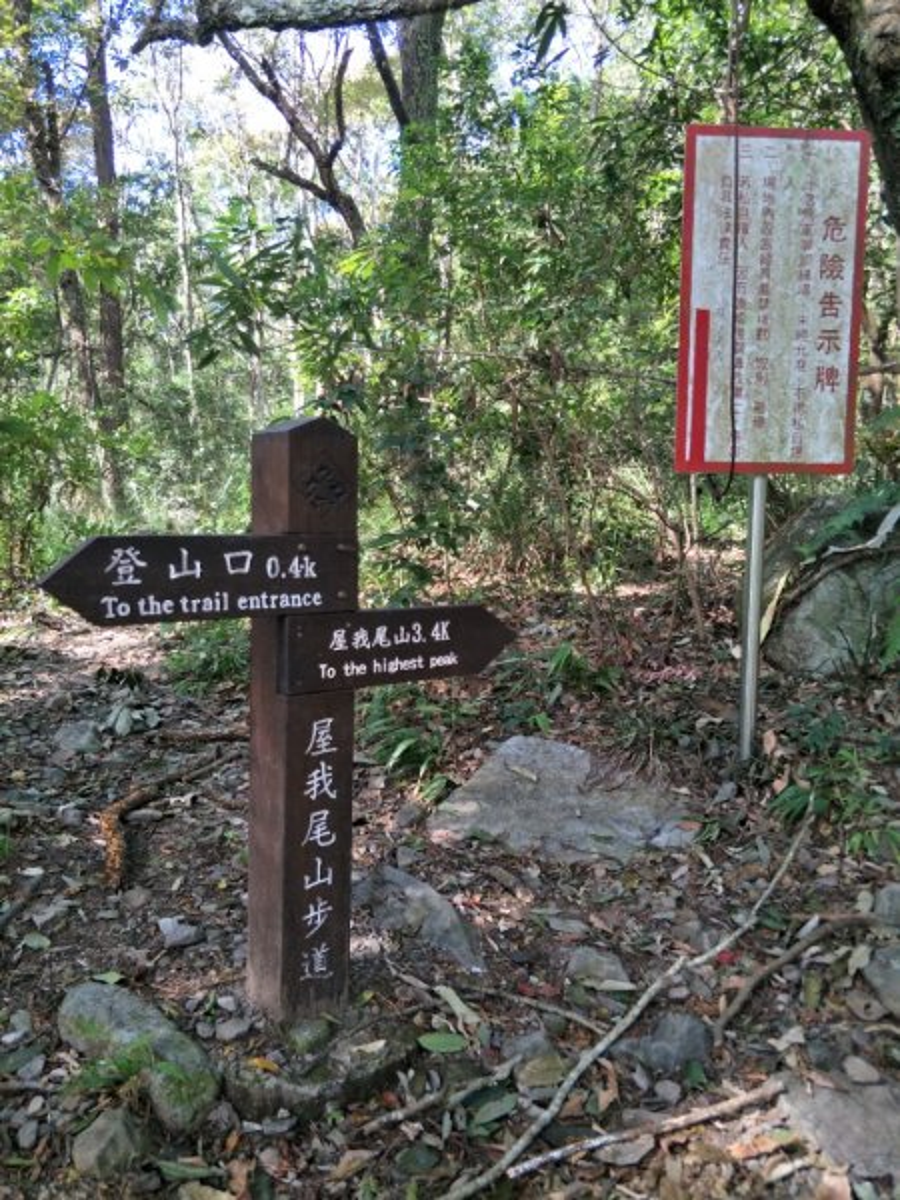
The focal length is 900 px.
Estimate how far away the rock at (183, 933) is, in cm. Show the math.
Opposite edges: (159, 933), (204, 933)
Actual span ≈ 15.5 cm
Apparent span = 204 - 159 = 45 px
Depth = focal length · actual span / apparent span = 900 · 15.5 / 45 = 310.0 cm
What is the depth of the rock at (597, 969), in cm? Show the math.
Opposite edges: (566, 966), (636, 986)
Actual span ≈ 24.6 cm
Apparent span = √((636 - 566)² + (986 - 966)²) = 73 px
Depth = focal length · actual span / apparent span = 900 · 24.6 / 73 = 303.3 cm
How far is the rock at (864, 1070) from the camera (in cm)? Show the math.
Opposite edges: (846, 1056), (878, 1083)
Actual span ≈ 11.6 cm
Apparent span = √((878 - 846)² + (1083 - 1056)²) = 42 px
Depth = focal length · actual span / apparent span = 900 · 11.6 / 42 = 248.6 cm
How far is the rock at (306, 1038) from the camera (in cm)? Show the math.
Opposite edges: (286, 1035), (332, 1035)
Actual span ≈ 13.3 cm
Apparent span = 332 - 286 = 46 px
Depth = focal length · actual span / apparent span = 900 · 13.3 / 46 = 260.2 cm
